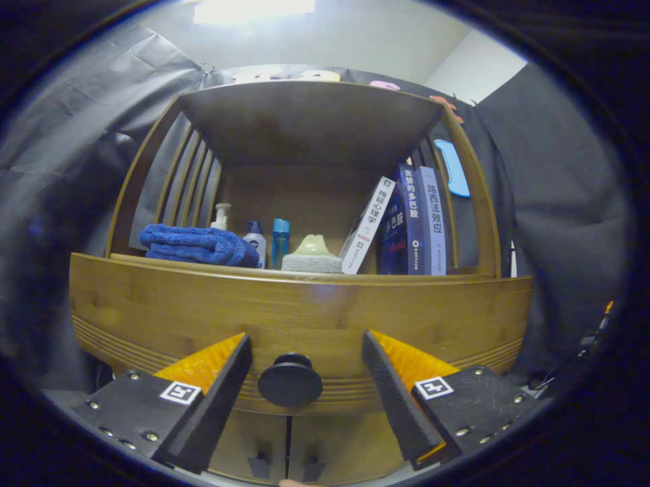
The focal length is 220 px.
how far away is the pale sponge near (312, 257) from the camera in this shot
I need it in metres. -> around 0.249 metres
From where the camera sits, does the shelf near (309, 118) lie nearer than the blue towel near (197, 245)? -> no
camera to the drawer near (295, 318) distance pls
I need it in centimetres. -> around 18.6 centimetres
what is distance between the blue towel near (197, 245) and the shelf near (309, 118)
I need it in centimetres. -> around 38.5 centimetres
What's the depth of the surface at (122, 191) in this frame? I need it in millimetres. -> around 215 millimetres
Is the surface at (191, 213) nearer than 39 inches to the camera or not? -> yes
